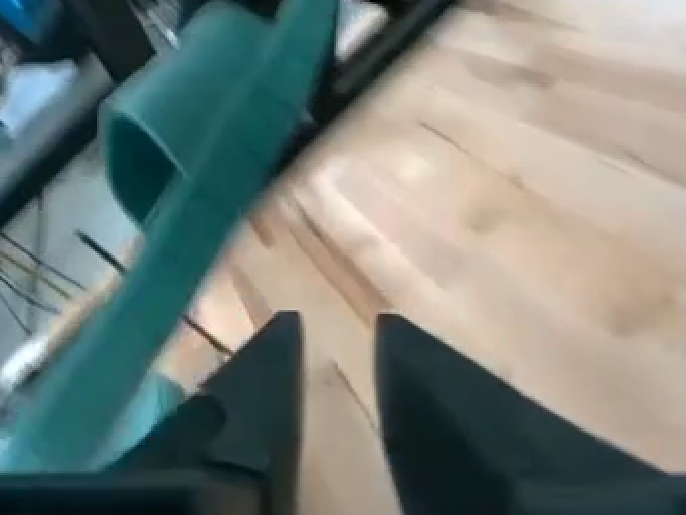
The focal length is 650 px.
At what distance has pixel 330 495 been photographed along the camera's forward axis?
1.309 feet

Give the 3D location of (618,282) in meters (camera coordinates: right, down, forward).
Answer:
(0.150, 0.013, 0.373)

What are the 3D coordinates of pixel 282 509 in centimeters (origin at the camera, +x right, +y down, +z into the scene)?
(-0.6, 2.6, 6.8)

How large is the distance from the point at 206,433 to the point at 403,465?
3.4cm

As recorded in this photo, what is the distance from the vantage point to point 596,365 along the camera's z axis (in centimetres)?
35.1

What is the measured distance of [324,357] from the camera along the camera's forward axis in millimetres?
482

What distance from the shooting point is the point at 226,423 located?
0.218ft

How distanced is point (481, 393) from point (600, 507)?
0.103 feet

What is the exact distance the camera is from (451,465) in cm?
7.2

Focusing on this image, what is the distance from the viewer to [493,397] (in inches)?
3.02

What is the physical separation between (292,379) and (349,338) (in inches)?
15.81

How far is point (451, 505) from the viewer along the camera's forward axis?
0.239 feet

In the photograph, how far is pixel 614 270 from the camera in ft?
1.249

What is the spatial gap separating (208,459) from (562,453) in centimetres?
3.3

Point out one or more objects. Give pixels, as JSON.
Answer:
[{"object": "held slide", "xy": [214, 159]}]
